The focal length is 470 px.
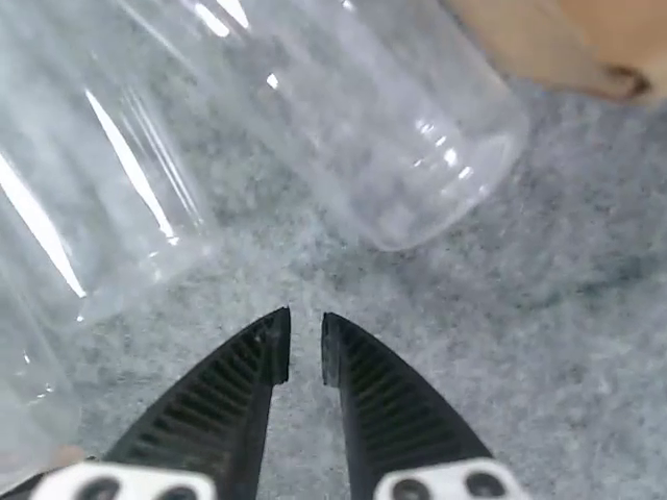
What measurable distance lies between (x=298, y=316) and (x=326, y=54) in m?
0.07

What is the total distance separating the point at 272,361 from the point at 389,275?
4.4cm

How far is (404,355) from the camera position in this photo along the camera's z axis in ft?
0.50

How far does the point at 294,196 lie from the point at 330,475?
0.353ft

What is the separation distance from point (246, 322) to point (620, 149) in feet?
0.38

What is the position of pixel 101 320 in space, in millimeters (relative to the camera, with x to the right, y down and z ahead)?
(-75, 21, 146)

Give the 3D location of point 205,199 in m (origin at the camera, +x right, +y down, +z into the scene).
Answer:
(-0.038, -0.014, 0.130)

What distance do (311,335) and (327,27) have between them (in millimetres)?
88

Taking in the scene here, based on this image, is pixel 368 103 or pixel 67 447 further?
pixel 67 447

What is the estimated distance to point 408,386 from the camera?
10.3 centimetres

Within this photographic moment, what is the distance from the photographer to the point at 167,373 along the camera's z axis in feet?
0.51

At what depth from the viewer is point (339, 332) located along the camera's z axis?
12.0 centimetres

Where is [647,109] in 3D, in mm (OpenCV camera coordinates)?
(78, -36, 120)

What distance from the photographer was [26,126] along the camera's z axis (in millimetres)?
122

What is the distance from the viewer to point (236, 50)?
0.12 meters

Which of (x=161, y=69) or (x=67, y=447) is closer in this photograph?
(x=161, y=69)

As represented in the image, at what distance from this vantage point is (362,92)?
4.65 inches

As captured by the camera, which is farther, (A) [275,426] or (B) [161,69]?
(A) [275,426]

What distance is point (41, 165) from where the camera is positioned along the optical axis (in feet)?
0.41

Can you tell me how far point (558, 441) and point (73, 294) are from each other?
0.17m

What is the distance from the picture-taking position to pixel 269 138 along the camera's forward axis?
12.3 cm
